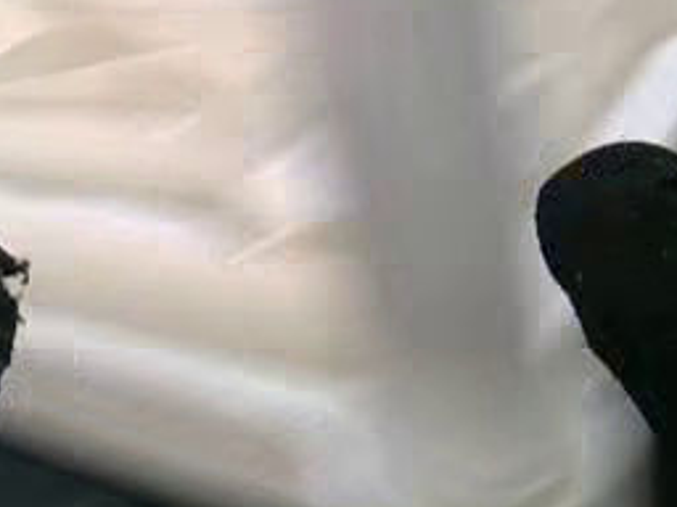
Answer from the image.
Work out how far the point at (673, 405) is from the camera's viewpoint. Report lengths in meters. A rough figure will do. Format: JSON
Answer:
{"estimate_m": 0.09}
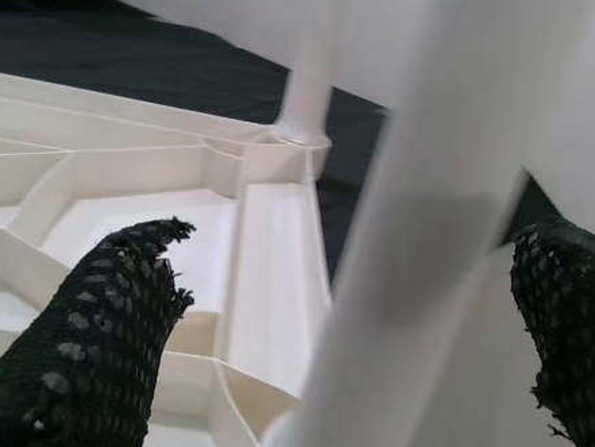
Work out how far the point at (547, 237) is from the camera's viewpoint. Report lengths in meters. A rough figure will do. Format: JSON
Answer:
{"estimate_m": 0.09}
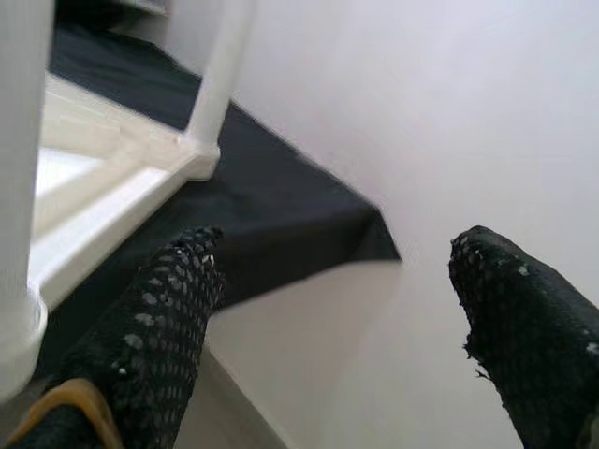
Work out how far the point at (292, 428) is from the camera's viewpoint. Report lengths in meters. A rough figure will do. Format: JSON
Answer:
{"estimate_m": 0.92}
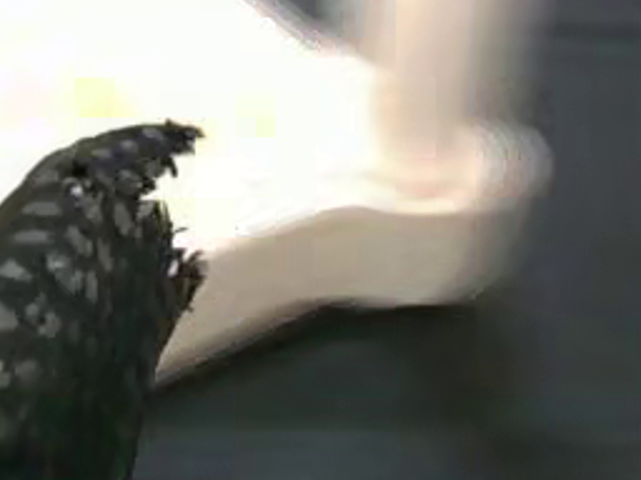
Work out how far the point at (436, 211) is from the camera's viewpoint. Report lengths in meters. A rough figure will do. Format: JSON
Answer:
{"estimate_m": 0.24}
